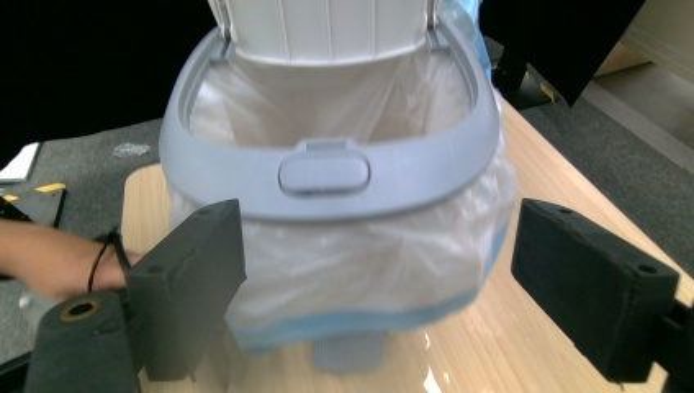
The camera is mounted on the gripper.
What's the distance from my viewpoint to the bin at 328,176? A rough figure will do.
Answer: 160 mm
Need the farther of the surface at 650,223 and the surface at 565,271 from the camera.
Answer: The surface at 650,223
What's the depth to the surface at 670,146? A rough figure will do.
Answer: 1379 mm
For the log: distance between the surface at 565,271 and the bin at 328,176? A rough figure will do.
Answer: 105 mm
please estimate depth for the surface at 252,159
A rough figure will do.
Answer: 167 mm
